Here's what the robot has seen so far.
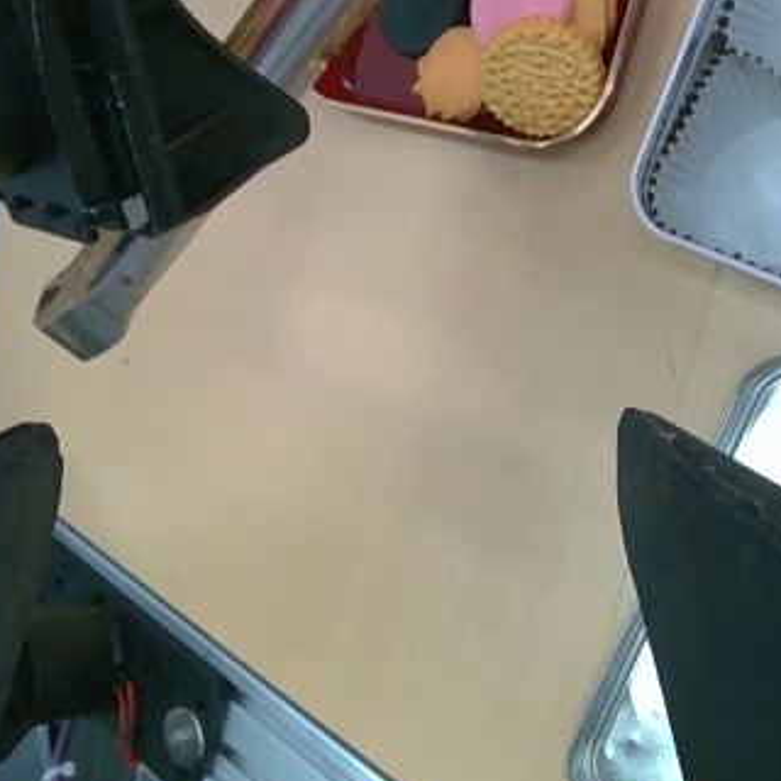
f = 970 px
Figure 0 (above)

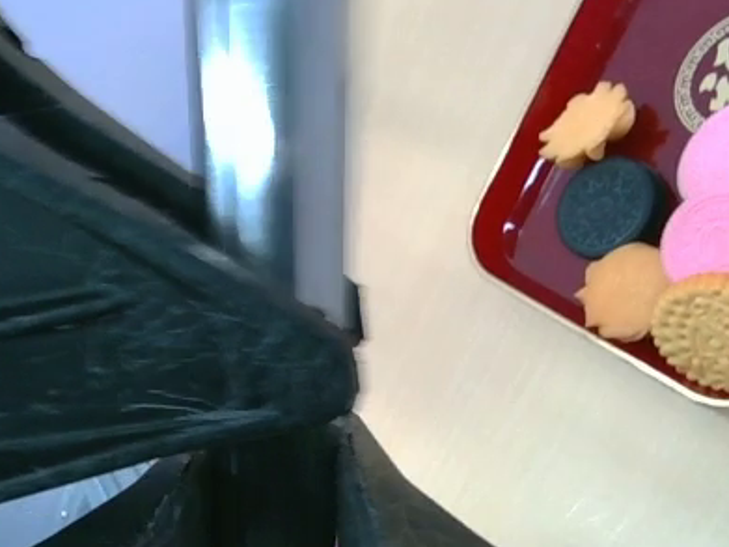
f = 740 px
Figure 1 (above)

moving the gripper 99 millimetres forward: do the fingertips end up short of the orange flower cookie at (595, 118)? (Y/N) Y
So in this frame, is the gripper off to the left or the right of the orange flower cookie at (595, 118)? Left
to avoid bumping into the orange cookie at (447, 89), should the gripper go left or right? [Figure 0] Left
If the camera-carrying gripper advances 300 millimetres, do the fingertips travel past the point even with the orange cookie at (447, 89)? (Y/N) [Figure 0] Y
